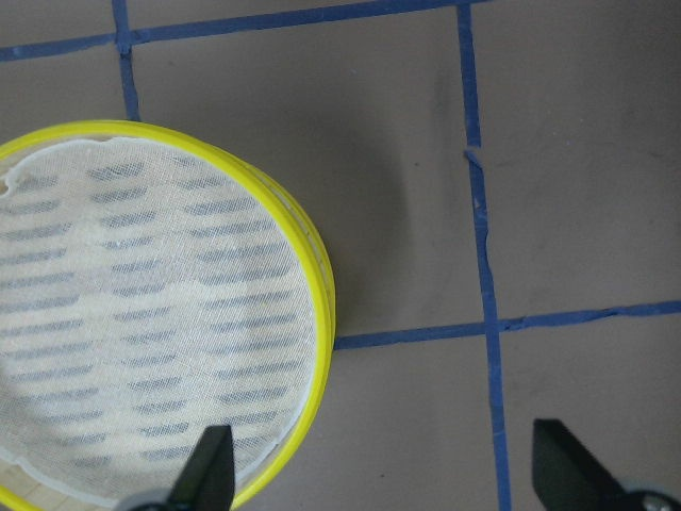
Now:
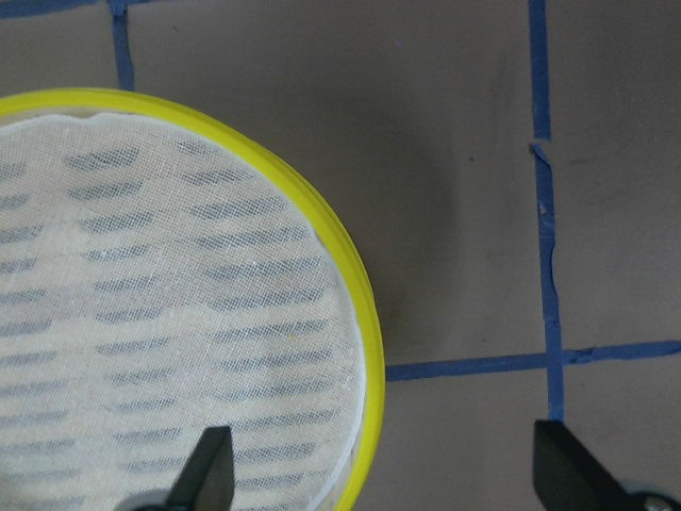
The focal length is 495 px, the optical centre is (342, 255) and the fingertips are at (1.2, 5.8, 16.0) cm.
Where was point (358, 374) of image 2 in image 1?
[314, 330]
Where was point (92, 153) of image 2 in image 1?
[108, 167]
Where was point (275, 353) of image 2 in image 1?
[252, 317]
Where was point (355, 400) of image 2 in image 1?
[314, 351]
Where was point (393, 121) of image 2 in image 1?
[351, 135]
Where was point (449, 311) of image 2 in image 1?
[402, 289]
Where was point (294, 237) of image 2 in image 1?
[264, 228]
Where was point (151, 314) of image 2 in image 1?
[156, 289]
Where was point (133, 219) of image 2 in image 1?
[140, 217]
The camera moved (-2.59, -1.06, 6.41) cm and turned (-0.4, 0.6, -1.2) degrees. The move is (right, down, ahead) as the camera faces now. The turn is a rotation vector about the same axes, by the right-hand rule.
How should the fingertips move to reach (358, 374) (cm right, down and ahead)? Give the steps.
In image 1: (314, 330)
Lens distortion: small
With the camera's turn undone = (314, 330) rotated by (0.4, -0.6, 1.2) degrees = (307, 326)
Parallax in x = 307 - 358 = -51 px
Pixels from centre = 307 - 342 = -35 px
Depth = (focal length * move right - pixels from centre * move ahead) / parallax = (495 * (-2.59) - (-35) * 6.41) / (-51) = (-1282.05 - (-224.35)) / (-51) = -1057.7 / (-51) = 20.7 cm
Right of the camera = (x - centre x) * depth / focal length = (358 - 342) * 20.7 / 495 = 0.7 cm
Down from the camera = (y - centre y) * depth / focal length = (374 - 255) * 20.7 / 495 = 5.0 cm
Offset = (right, down, depth) - fingertips = (0.7, 5.0, 20.7) - (1.2, 5.8, 16.0) = (-0.5, -0.8, 4.7) cm
Between the fingers? no
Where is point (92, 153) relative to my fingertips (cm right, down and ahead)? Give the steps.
In image 1: (108, 167)
Lens distortion: small, but the parallax is too slight for a reliable depth
Estimated depth ~ 20.9 cm
Right of the camera = (x - centre x) * depth / focal length = (92 - 342) * 20.9 / 495 = -10.6 cm
Down from the camera = (y - centre y) * depth / focal length = (153 - 255) * 20.9 / 495 = -4.3 cm
Offset = (right, down, depth) - fingertips = (-10.6, -4.3, 20.9) - (1.2, 5.8, 16.0) = (-11.8, -10.1, 4.9) cm
Between the fingers? no
